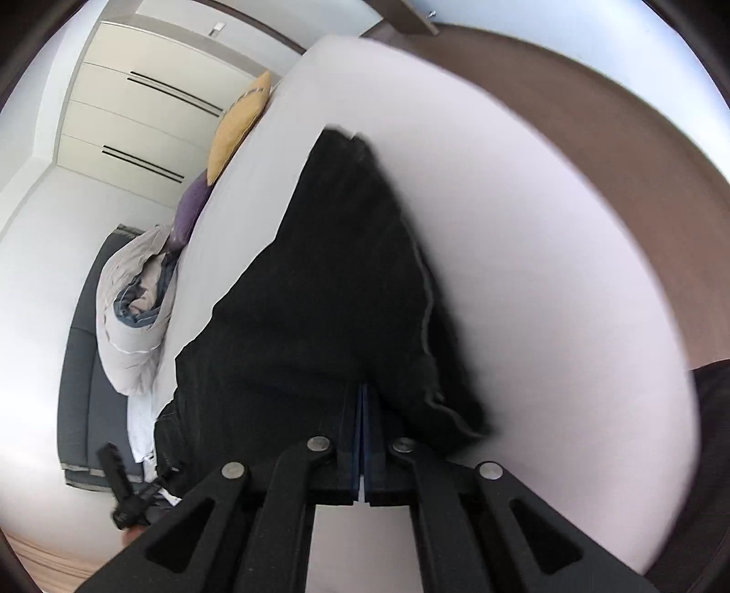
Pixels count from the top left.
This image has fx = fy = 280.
* **sensor-to-pixel 539,447 distance:** 0.099 m
* **closer to camera (pixel 512,273 vs pixel 189,226):** pixel 512,273
* **pixel 456,107 behind pixel 230,473 (depth):** 0.118 m
* **pixel 172,341 range from camera:** 0.639 m
* **line length pixel 199,155 to pixel 189,226:** 1.266 m
* **pixel 199,155 camera depth:** 1.557 m
